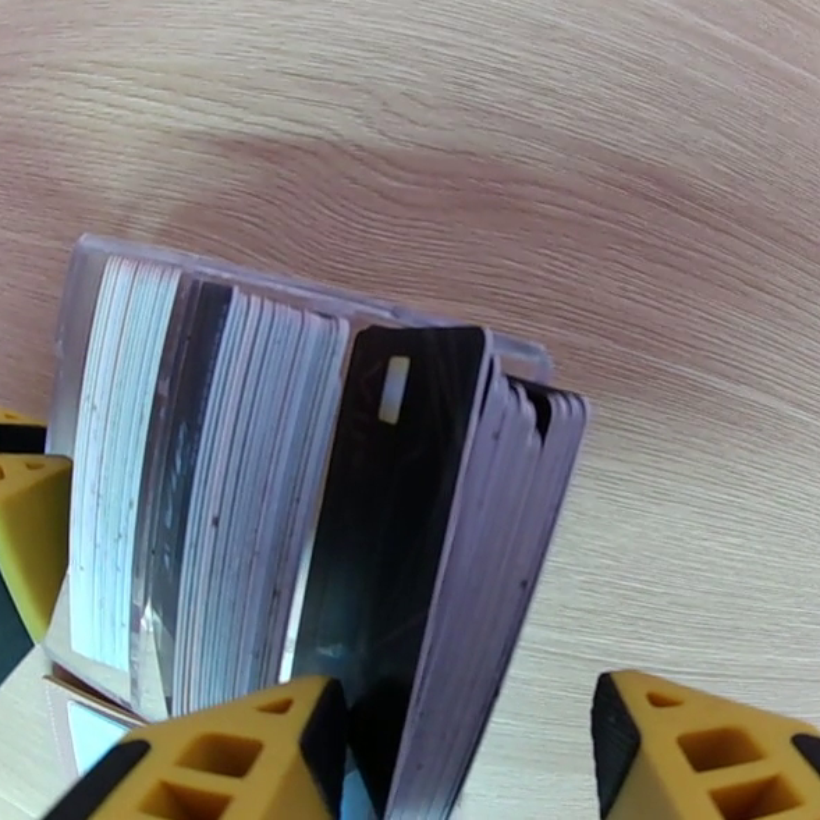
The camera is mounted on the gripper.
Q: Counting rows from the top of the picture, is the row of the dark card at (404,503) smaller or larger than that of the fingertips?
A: Smaller
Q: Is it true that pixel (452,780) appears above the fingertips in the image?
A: No
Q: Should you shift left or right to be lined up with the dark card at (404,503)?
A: Left
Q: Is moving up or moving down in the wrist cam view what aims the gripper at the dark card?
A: Up
